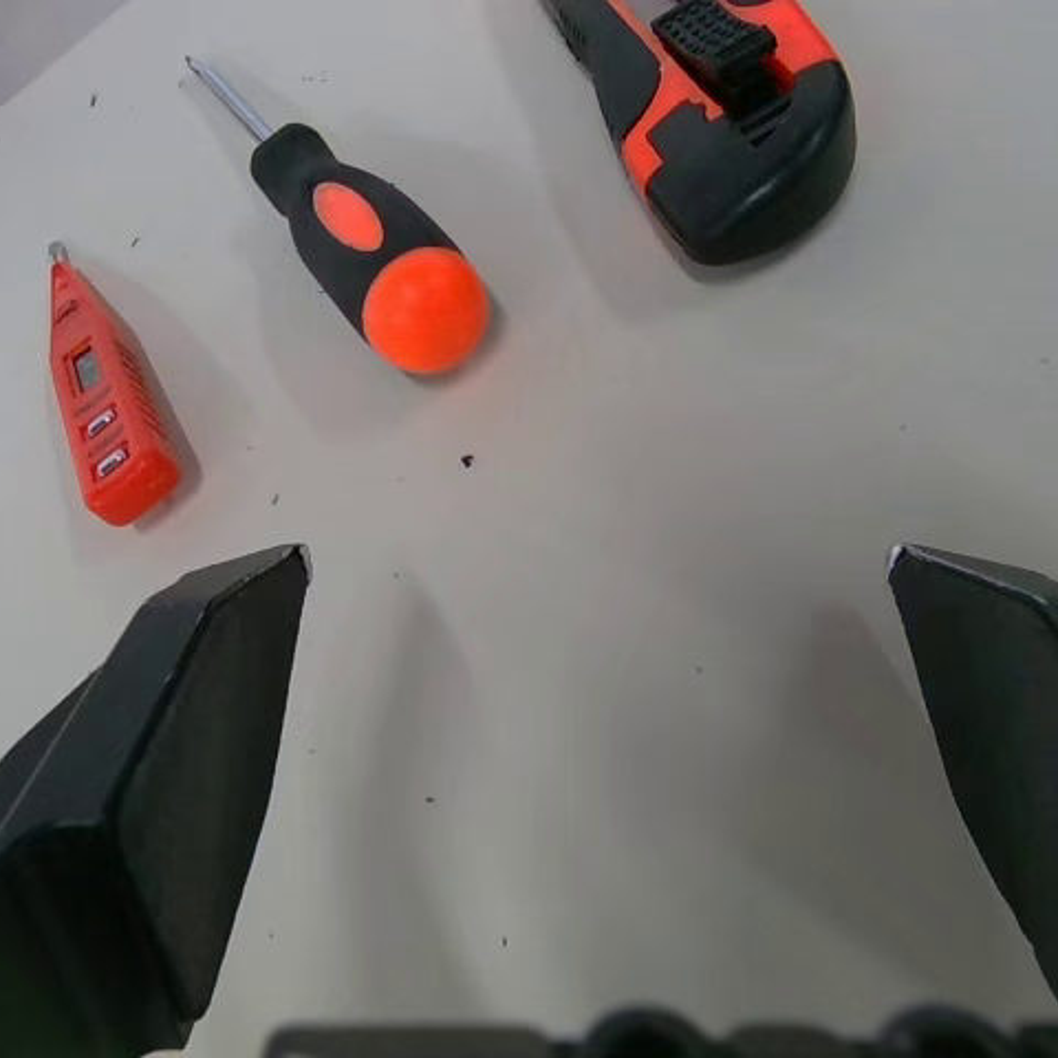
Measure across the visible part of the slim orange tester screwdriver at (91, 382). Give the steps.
Real size ≈ 1.8 cm
Endpoints: (57, 394), (143, 365)
Size in the image = √((143 − 57)² + (394 − 365)²) = 91 px
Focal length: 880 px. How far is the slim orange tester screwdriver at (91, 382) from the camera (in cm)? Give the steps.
Depth = focal length × real size / size in the image = 880 × 1.8 / 91 = 17.4 cm
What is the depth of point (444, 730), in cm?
12.2
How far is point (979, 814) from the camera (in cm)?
8.2
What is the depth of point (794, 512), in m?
0.117
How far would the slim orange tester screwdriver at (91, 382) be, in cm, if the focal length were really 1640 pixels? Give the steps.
Depth = focal length × real size / size in the image = 1640 × 1.8 / 91 = 32.4 cm
